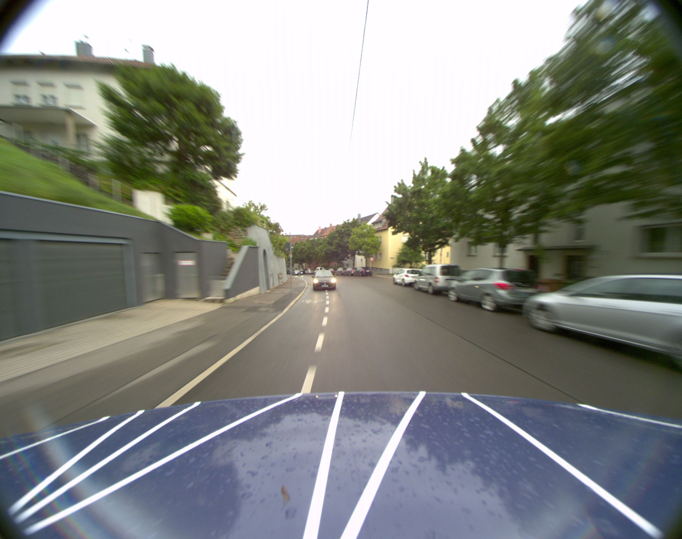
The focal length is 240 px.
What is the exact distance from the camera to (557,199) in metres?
8.93

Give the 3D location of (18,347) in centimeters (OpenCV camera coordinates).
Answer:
(-706, 170, 525)

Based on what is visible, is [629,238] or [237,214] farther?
[237,214]

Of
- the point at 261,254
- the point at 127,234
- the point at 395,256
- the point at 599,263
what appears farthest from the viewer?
the point at 395,256

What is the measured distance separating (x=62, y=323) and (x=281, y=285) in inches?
602

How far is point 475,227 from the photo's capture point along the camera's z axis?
14062mm

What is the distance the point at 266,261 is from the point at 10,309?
11776mm

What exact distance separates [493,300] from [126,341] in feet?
35.1

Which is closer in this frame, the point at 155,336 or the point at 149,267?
the point at 155,336

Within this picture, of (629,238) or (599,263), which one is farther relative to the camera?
(599,263)

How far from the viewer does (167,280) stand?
32.4 feet

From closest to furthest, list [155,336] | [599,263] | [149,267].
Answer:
1. [155,336]
2. [149,267]
3. [599,263]

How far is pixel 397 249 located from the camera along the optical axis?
3899 cm

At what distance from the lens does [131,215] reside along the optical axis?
29.0 ft

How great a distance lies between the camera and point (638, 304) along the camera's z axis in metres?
3.96

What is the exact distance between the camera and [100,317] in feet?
24.5

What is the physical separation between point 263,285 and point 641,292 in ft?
48.2

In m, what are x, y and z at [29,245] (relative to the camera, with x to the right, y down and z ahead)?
(-7.38, -0.57, 5.71)

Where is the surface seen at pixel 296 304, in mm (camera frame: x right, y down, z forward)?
(-2135, 1652, 11372)

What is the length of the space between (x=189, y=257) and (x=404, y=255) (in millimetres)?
30468

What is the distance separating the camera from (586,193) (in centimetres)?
847

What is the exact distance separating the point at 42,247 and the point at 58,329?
7.08 ft

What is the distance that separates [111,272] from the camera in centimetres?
783
